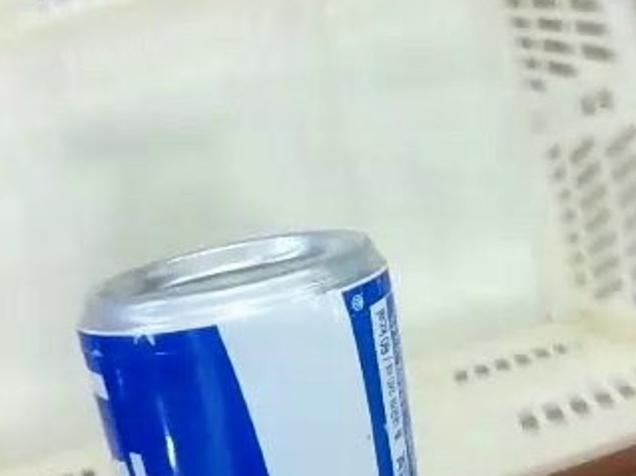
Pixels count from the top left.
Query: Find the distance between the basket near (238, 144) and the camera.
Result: 39.1 cm
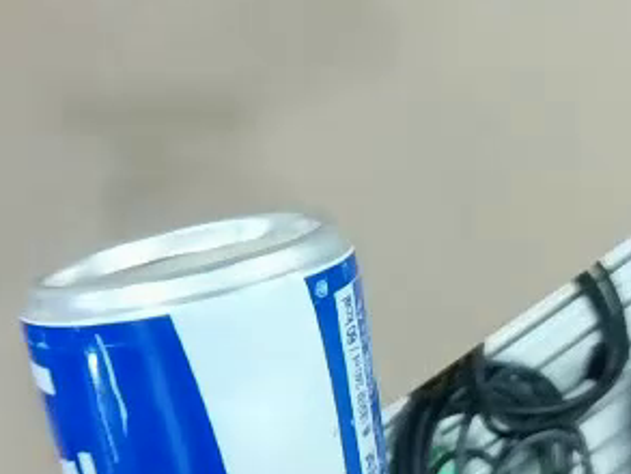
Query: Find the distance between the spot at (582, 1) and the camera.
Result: 37.0 cm
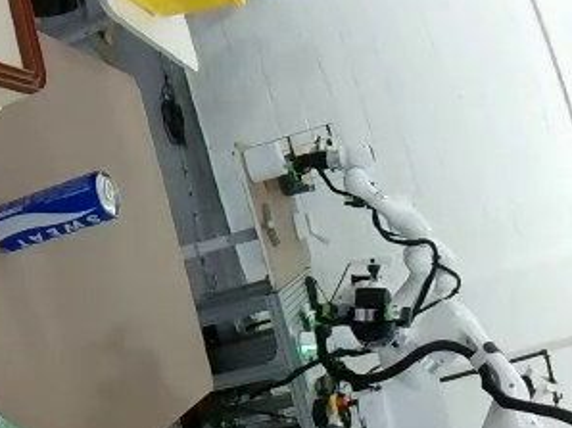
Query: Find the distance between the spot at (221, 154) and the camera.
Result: 456.9 cm
